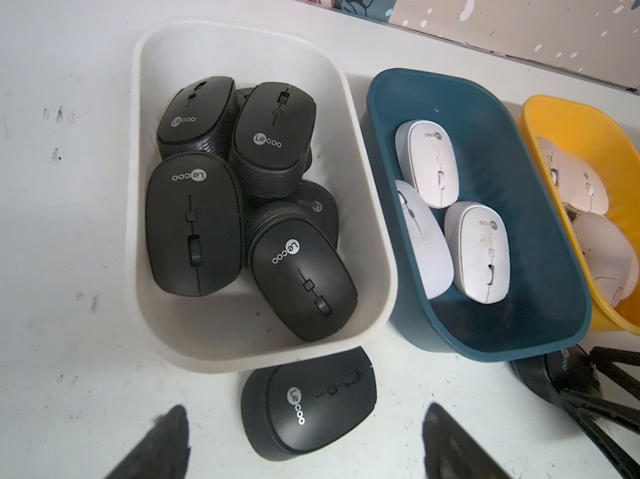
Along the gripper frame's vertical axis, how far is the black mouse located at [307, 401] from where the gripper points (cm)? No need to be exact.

You'd move 8 cm down.

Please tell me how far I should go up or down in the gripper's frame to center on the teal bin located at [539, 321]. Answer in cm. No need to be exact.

Go 8 cm down.

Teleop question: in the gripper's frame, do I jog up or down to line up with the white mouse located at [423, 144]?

Go up.

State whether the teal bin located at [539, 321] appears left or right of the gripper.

Pretty sure it's right.

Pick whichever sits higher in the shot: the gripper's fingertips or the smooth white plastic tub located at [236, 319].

In the shot, the smooth white plastic tub located at [236, 319] appears higher than the gripper's fingertips.

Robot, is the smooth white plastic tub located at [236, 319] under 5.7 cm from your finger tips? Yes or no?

No

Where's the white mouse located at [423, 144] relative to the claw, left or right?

Right!

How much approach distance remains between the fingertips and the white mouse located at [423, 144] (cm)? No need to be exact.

Looks like 25 cm.

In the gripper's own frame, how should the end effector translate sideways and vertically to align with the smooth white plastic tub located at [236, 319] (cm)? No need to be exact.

You'd move 5 cm left and 6 cm down.

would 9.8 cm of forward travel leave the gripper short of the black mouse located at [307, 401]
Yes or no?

No

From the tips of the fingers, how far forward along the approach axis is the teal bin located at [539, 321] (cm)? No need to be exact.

The teal bin located at [539, 321]: 14 cm.

